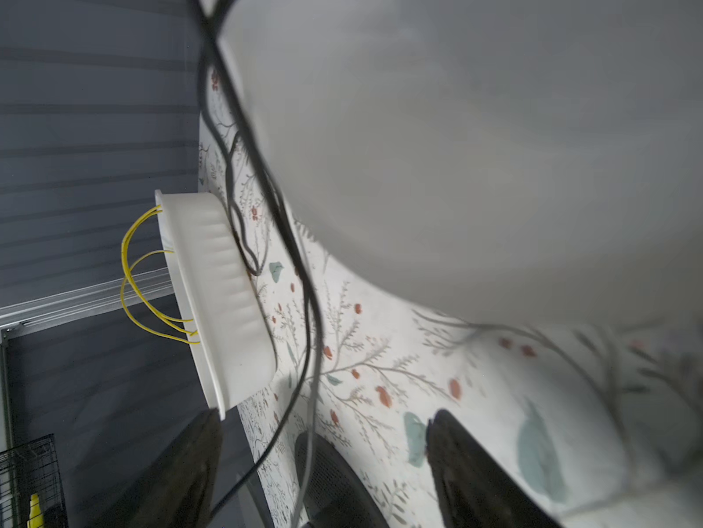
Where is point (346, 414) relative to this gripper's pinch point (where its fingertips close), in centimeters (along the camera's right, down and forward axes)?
(0.5, 4.9, 11.4)

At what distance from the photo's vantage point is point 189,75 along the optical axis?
1.108 ft

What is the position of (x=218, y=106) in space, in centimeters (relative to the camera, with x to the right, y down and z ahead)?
(-13.0, -14.2, 27.2)

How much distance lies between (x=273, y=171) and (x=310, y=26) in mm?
92

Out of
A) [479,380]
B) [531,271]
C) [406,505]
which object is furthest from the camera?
[406,505]

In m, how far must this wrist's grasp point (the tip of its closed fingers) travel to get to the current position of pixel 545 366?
0.070

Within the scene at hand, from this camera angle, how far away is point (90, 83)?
0.952ft

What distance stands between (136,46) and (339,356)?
359 mm

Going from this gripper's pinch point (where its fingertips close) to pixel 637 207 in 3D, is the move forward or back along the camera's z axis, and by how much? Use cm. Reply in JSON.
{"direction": "back", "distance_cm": 2.4}

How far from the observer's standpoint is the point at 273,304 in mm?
279

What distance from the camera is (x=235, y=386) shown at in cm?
26.8

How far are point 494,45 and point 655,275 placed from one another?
6.4cm

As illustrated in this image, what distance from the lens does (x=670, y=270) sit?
0.229 feet

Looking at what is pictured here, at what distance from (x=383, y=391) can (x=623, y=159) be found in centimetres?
13.6

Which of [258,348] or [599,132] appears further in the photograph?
[258,348]

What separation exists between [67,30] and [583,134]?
0.402 metres

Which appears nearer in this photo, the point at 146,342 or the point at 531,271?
the point at 531,271

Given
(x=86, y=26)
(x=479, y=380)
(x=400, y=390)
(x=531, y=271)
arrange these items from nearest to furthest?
(x=531, y=271)
(x=479, y=380)
(x=400, y=390)
(x=86, y=26)

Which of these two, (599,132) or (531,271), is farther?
(531,271)

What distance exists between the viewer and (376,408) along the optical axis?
0.577ft

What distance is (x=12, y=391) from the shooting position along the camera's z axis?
487 millimetres

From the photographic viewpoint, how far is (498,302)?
0.102 m

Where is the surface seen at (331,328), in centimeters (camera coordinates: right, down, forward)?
(-1.5, 4.0, 19.7)

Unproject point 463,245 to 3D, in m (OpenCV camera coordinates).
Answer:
(0.038, -0.006, 0.107)

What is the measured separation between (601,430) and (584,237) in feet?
0.165

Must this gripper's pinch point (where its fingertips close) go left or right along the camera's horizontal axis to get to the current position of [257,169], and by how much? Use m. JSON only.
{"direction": "left", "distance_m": 0.069}

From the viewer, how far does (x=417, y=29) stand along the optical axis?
97mm
